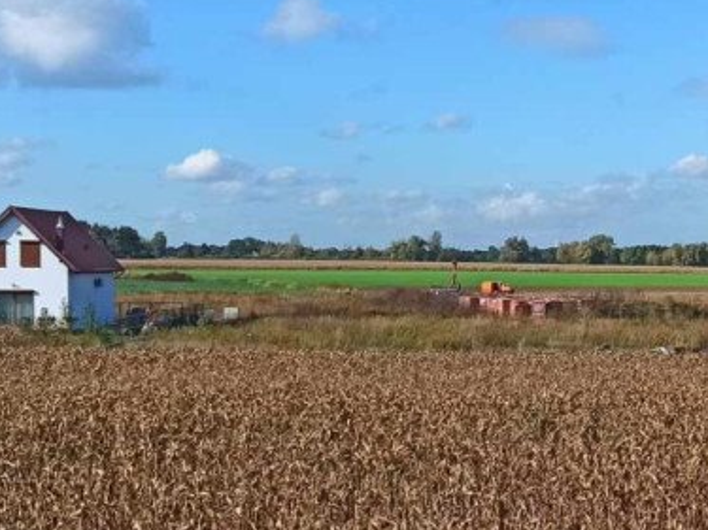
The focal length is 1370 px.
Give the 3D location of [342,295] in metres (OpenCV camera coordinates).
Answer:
(-0.49, 1.70, 76.05)

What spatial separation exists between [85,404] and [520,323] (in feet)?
111

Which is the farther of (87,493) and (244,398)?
(244,398)

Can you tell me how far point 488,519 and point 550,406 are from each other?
334 inches

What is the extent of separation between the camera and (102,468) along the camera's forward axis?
48.2 ft

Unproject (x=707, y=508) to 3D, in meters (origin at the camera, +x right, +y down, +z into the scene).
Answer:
(3.13, 2.17, 11.83)

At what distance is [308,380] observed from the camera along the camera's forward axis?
2480 cm

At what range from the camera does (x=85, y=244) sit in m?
64.4

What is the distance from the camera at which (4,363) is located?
3146 cm

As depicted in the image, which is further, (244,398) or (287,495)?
(244,398)

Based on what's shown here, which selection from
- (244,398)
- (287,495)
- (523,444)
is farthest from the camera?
(244,398)

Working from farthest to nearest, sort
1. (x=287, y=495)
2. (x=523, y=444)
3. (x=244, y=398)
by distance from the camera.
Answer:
1. (x=244, y=398)
2. (x=523, y=444)
3. (x=287, y=495)

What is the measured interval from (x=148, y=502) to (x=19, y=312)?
166 ft

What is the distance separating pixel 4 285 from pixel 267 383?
40683 mm

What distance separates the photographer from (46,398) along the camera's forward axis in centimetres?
2137

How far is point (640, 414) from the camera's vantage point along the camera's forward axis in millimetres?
18667

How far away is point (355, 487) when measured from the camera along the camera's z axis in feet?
44.7

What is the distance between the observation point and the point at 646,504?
480 inches

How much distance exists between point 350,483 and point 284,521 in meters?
2.20

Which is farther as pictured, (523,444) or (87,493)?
(523,444)

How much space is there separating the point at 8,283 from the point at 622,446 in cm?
4965

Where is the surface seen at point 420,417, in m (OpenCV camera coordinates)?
(0.90, 2.05, 18.27)

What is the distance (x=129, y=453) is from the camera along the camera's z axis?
1570 cm
